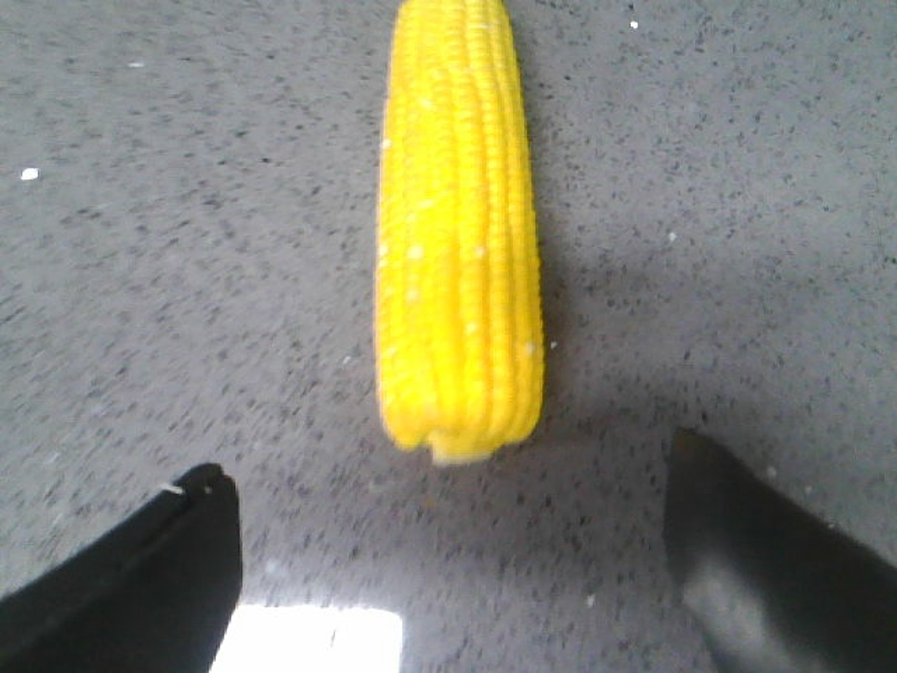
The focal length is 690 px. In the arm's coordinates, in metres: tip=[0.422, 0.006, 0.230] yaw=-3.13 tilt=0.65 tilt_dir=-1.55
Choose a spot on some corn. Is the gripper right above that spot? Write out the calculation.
Corn: at (459, 311)
Where the gripper would land: (464, 517)
Offset right in the picture ≈ 0.001 m
Offset up in the picture ≈ 0.055 m
Picture right, in the arm's axes = (cos(yaw), sin(yaw)) = (cos(-3.13), sin(-3.13)) = (-1.000, -0.012)
Picture up, in the arm's axes = (-sin(yaw), cos(yaw)) = (0.012, -1.000)
Move = offset right * picture right + offset up * picture up = 0.001 * (-1.000, -0.012) + 0.055 * (0.012, -1.000) = (0.000, -0.055) m
Goal = tip + move = (0.422, 0.006) + (0.000, -0.055) = (0.422, -0.049) m
Distance to move = sqrt(0.000^2 + (-0.055)^2) = 0.055 m
Lined up (within 0.02 m)? 0.055 >= 0.02, so no
